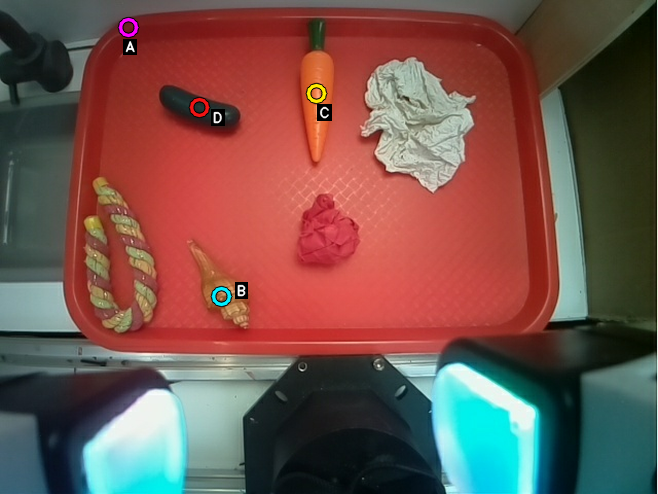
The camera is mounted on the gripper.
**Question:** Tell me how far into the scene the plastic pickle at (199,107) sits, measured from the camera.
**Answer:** 267 millimeters

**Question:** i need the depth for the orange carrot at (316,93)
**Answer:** 268 millimeters

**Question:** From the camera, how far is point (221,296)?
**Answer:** 244 millimeters

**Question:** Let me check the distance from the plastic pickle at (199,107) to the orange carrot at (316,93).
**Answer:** 94 millimeters

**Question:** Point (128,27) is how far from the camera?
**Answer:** 277 millimeters

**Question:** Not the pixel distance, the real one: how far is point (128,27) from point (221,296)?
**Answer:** 250 millimeters

